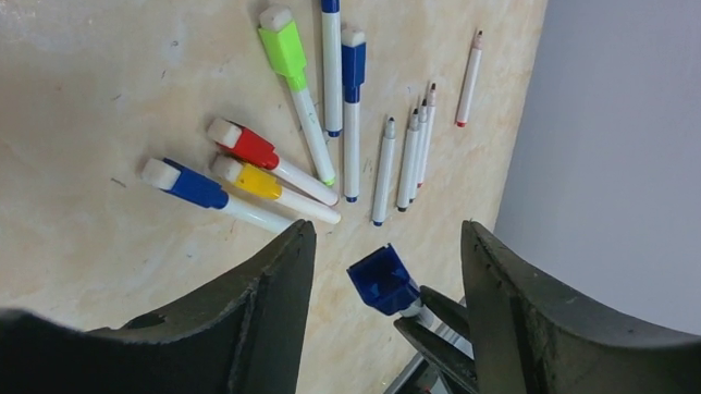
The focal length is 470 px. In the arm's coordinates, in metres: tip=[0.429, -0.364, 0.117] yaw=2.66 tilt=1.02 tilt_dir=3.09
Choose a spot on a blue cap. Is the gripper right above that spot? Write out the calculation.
Blue cap: at (385, 286)
Spot straight below the gripper: (191, 147)
Error right in the picture ~ -0.021 m, ignoring height (the point only appears right of the landing spot because of the viewpoint)
Error up in the picture ~ -0.002 m
Picture right, in the arm's axes = (cos(yaw), sin(yaw)) = (cos(2.66), sin(2.66)) = (-0.886, 0.463)
Picture up, in the arm's axes = (-sin(yaw), cos(yaw)) = (-0.463, -0.886)
Move = error right * picture right + error up * picture up = -0.021 * (-0.886, 0.463) + (-0.002) * (-0.463, -0.886) = (0.020, -0.008) m
New position = tip + move = (0.429, -0.364) + (0.020, -0.008) = (0.449, -0.372) m
Length of the move = sqrt(0.020**2 + (-0.008)**2) = 0.022 m
Lined up (within 0.02 m)? 0.022 >= 0.02, so no
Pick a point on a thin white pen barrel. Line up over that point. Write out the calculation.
Thin white pen barrel: at (311, 128)
Spot straight below the gripper: (191, 147)
Error right in the picture ~ 0.065 m
Error up in the picture ~ -0.014 m, ignoring height (the point only appears above the landing spot because of the viewpoint)
Picture right, in the arm's axes = (cos(yaw), sin(yaw)) = (cos(2.66), sin(2.66)) = (-0.886, 0.463)
Picture up, in the arm's axes = (-sin(yaw), cos(yaw)) = (-0.463, -0.886)
Move = error right * picture right + error up * picture up = 0.065 * (-0.886, 0.463) + (-0.014) * (-0.463, -0.886) = (-0.051, 0.042) m
New position = tip + move = (0.429, -0.364) + (-0.051, 0.042) = (0.378, -0.322) m
Length of the move = sqrt((-0.051)**2 + 0.042**2) = 0.066 m
Lined up to begin with (within 0.02 m)? 0.066 >= 0.02, so no
